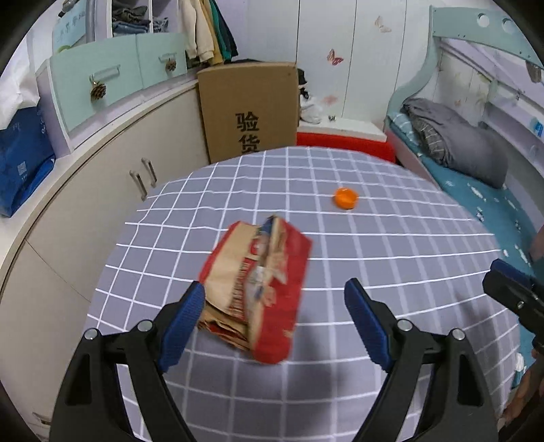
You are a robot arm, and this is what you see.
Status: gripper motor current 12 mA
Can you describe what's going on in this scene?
A table covered with a checked cloth holds a shiny reddish-brown patterned item and a small orange object. Dark gripper fingers reach in from the bottom and right edges. Behind the table are a cardboard box, white cabinet doors and some pale blue-green furniture.
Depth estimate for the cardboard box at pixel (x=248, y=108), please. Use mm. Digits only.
828
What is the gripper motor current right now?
The gripper motor current is 12 mA.
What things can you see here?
Checked tablecloth, reddish-brown patterned item, small orange object, cardboard box, white cabinets, dark gripper fingers
